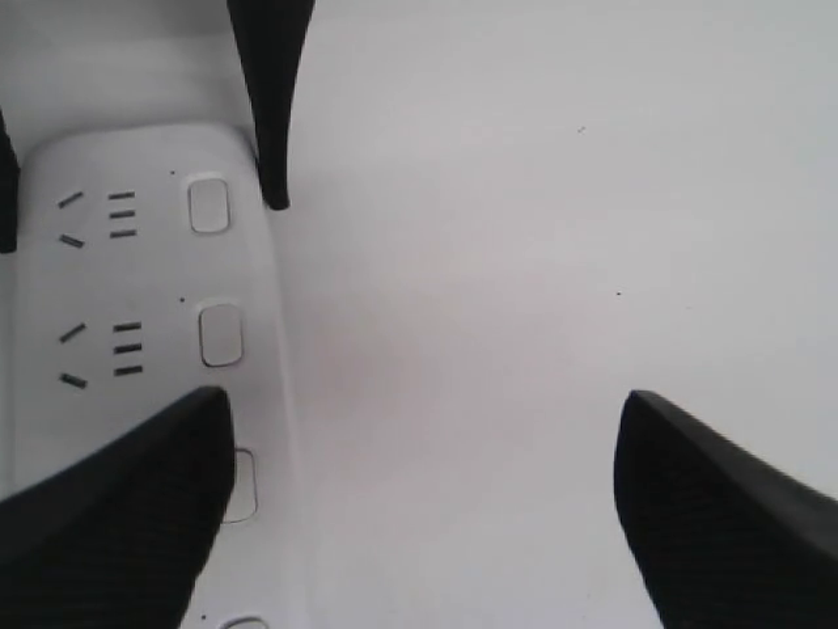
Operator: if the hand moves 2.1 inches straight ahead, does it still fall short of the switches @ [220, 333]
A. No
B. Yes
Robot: B
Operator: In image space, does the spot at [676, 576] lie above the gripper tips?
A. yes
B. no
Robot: B
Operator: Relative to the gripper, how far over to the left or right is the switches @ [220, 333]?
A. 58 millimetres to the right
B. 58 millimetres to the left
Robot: B
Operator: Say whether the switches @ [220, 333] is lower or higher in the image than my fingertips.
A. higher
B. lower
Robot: A
